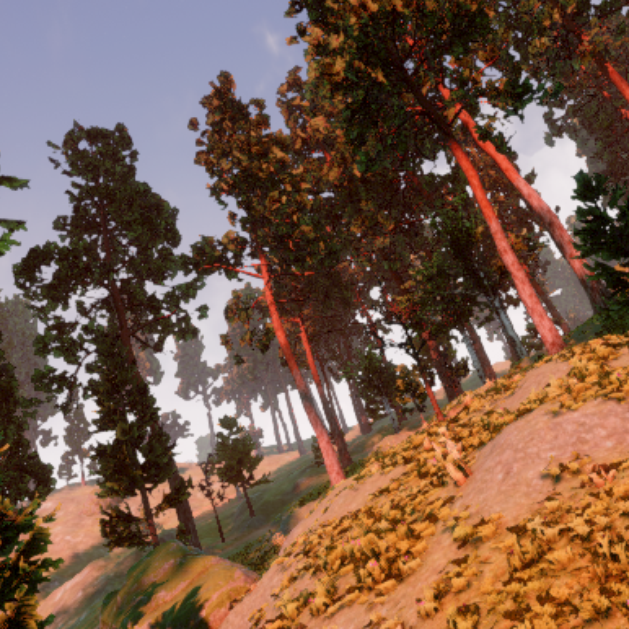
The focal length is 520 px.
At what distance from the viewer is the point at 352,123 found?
21.8 m

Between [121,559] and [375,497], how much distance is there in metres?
43.8

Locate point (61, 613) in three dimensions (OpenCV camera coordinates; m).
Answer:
(-20.49, 24.26, 46.68)

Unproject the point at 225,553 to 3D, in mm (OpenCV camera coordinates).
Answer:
(-6009, 16611, 38824)

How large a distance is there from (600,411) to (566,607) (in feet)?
12.8

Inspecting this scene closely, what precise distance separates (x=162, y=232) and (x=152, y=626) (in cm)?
3103

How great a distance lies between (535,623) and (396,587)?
2909mm

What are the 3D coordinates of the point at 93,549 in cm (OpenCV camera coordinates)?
(-2581, 2758, 6666)

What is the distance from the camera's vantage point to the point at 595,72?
57.3 m

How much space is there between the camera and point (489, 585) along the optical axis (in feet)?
21.7

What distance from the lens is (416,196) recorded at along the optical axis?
49.9 metres

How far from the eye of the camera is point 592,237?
16.5m

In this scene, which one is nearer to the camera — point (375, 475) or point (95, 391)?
point (375, 475)

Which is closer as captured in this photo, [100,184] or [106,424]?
[106,424]

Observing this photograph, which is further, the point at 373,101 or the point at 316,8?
the point at 316,8

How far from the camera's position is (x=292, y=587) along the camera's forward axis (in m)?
12.5

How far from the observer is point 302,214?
35183mm

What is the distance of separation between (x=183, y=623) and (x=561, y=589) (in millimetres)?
13173

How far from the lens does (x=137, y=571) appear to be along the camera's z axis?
20587 mm

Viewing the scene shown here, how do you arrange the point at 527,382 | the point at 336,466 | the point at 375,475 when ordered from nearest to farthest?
1. the point at 527,382
2. the point at 375,475
3. the point at 336,466

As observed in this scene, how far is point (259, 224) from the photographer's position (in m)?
39.8

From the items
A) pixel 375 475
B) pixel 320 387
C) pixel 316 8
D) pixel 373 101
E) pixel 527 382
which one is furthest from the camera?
pixel 320 387

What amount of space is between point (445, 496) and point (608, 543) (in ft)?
13.5
